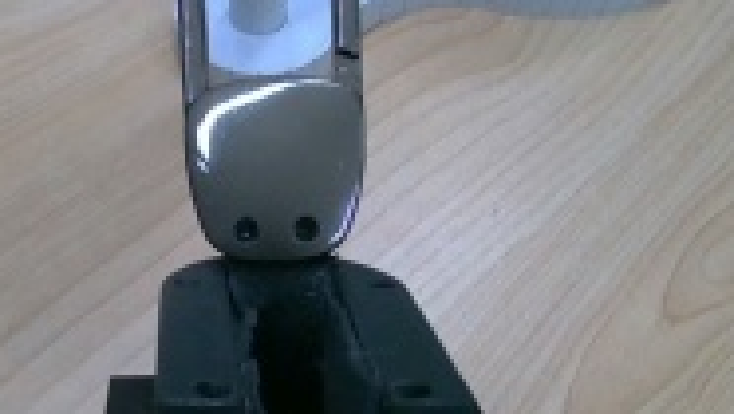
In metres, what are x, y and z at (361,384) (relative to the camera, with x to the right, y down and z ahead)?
(-0.001, 0.018, 0.086)

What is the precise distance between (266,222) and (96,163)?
0.17 metres

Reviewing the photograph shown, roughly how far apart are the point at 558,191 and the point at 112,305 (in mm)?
148

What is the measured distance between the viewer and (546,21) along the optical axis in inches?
13.09

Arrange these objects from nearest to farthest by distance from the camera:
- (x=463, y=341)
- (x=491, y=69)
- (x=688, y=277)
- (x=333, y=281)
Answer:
(x=333, y=281) < (x=463, y=341) < (x=688, y=277) < (x=491, y=69)

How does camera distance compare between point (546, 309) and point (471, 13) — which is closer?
point (546, 309)

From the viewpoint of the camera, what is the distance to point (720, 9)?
0.35 meters

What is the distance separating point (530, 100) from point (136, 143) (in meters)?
0.14

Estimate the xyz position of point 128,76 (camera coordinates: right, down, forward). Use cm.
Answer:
(-8.3, -4.6, 29.3)

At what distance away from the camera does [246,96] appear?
4.52 inches

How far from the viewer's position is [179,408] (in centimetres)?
7.7

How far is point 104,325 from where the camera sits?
246mm

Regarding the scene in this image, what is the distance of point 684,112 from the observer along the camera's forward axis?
320mm

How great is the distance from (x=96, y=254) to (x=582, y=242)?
0.15 m

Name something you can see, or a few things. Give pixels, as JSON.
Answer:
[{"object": "metal keyring clip", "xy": [270, 108]}]

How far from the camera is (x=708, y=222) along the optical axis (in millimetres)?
298

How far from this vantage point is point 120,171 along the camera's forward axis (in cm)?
27.3
